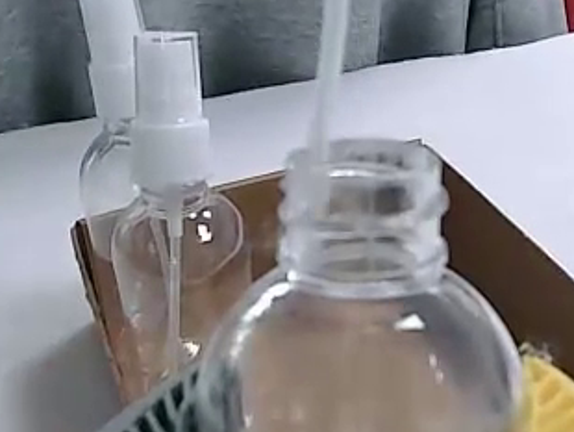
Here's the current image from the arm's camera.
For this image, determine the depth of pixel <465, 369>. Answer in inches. Maybe 3.9 inches.
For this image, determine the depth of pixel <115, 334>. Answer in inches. Maybe 12.0 inches.
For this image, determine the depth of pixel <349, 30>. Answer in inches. Maybe 20.6 inches.
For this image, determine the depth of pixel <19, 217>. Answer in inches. Maybe 16.4 inches.
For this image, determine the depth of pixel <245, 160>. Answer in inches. Maybe 17.7 inches.
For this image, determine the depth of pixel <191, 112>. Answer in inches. Maybe 9.6 inches.
